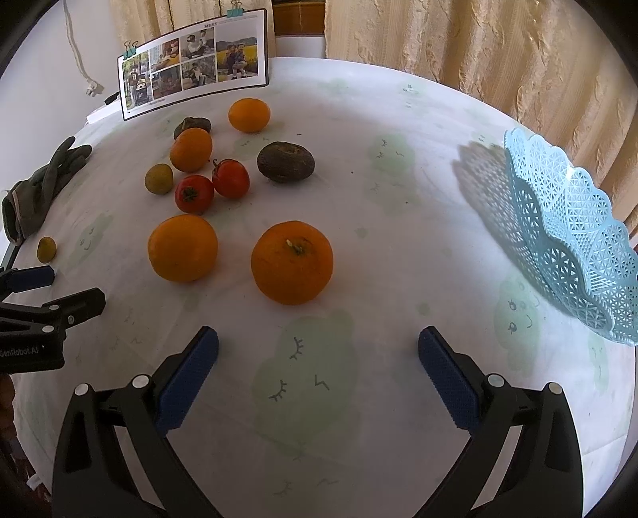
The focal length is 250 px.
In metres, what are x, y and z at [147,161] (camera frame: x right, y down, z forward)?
(-0.180, -0.108, 0.202)

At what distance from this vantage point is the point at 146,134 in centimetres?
24.1

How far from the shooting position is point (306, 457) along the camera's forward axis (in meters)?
0.083

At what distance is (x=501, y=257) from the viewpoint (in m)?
0.136

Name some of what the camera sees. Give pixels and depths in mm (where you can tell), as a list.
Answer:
- photo sheet (195, 62)
- light blue lattice basket (566, 235)
- stem (298, 248): 102 mm
- dark brown fruit (285, 162): 155 mm

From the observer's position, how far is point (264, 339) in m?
0.113

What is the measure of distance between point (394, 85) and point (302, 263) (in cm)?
36.1

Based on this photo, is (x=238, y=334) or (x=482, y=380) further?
(x=238, y=334)

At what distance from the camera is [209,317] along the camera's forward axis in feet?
0.387

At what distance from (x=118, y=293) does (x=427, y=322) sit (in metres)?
0.190

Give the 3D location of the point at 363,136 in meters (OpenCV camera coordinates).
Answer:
(0.045, -0.117, 0.206)

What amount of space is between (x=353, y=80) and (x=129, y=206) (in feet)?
1.161

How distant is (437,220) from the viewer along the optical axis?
151 millimetres

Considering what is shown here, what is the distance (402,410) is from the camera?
9.3 cm

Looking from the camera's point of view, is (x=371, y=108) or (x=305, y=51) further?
(x=305, y=51)

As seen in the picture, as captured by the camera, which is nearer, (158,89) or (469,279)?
(469,279)

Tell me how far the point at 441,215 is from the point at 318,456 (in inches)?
6.42

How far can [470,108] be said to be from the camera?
0.914ft
